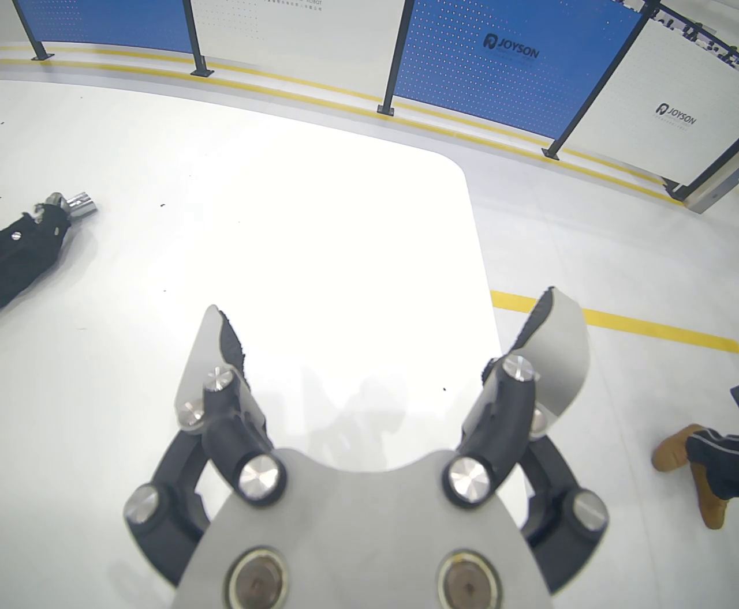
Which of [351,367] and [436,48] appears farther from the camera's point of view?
[436,48]

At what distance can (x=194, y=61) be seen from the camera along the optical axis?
204.7cm

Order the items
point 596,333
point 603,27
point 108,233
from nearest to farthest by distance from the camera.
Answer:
point 108,233 < point 596,333 < point 603,27

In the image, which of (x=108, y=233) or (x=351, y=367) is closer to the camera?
(x=351, y=367)

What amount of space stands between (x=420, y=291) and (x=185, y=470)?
0.225 meters

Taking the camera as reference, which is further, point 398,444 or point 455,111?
point 455,111

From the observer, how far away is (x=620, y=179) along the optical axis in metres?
2.143

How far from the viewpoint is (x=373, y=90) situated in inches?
79.43

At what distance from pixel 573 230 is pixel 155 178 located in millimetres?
2018

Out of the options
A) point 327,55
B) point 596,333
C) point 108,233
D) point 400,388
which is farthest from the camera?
point 327,55

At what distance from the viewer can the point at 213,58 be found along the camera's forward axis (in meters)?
2.059

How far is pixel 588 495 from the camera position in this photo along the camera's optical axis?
63 millimetres

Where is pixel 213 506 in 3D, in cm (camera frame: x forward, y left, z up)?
(15.4, 9.2, -12.5)

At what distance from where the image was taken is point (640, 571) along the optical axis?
0.733m

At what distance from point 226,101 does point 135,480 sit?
241.1 cm

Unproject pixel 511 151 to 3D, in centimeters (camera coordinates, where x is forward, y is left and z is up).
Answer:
(208.6, -108.7, 110.0)

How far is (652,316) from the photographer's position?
53.57 inches

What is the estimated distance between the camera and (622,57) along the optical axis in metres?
1.489

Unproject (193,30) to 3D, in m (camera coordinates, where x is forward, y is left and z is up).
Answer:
(1.800, 1.263, 1.886)

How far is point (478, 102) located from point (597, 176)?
113.4 centimetres

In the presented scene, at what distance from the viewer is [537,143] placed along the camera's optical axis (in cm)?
214.0

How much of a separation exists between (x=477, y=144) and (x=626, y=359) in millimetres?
1709

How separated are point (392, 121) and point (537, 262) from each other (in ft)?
4.832
